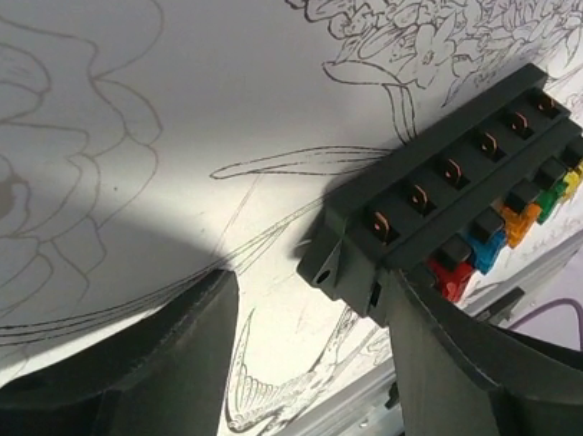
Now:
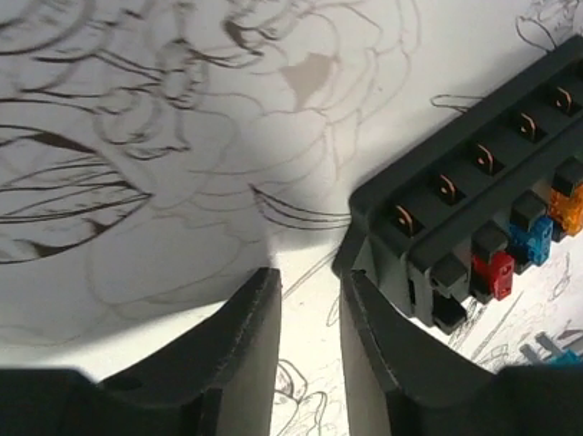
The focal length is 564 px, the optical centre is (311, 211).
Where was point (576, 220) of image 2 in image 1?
moved
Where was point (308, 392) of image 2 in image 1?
out of view
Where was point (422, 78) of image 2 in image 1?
[186, 159]
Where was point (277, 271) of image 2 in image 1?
hidden
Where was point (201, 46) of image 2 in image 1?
out of view
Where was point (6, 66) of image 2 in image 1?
out of view
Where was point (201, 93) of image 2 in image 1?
out of view
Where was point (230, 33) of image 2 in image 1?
out of view
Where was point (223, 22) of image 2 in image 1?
out of view
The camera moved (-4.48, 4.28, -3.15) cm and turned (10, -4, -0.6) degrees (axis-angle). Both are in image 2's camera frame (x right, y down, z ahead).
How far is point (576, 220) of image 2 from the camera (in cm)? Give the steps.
Match in image 1: it moved, so can't triangulate
Estimated depth ≈ 16.7 cm
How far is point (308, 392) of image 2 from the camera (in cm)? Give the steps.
Match in image 1: out of view, so can't triangulate
Estimated depth ≈ 21.4 cm
